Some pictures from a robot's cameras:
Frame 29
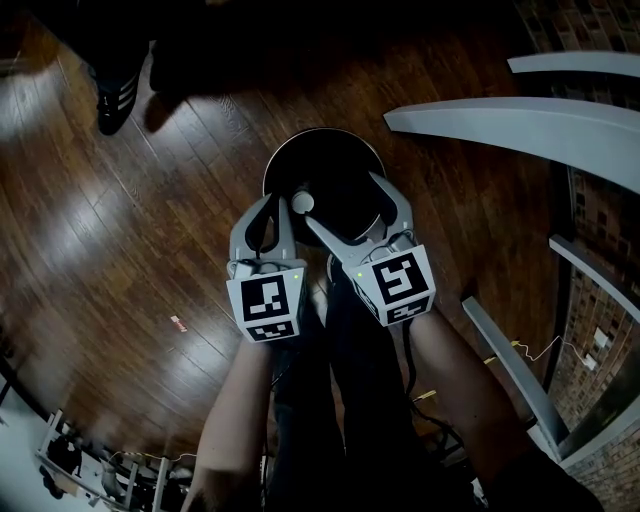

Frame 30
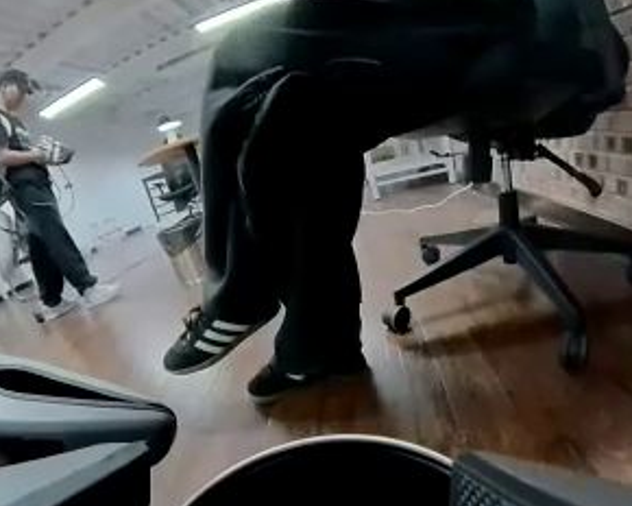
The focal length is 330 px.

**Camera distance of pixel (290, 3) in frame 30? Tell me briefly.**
It's 0.40m away.

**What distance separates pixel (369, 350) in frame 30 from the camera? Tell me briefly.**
0.69m, roughly.

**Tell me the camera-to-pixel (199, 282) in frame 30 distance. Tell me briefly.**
Roughly 1.48m from the viewpoint.

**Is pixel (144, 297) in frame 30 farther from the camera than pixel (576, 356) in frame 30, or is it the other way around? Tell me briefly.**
Pixel (144, 297) in frame 30 is the farther one.

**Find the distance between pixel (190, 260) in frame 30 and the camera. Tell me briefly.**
Looks like 1.46m.

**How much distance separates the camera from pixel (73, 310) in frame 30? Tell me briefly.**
Approximately 1.78m.

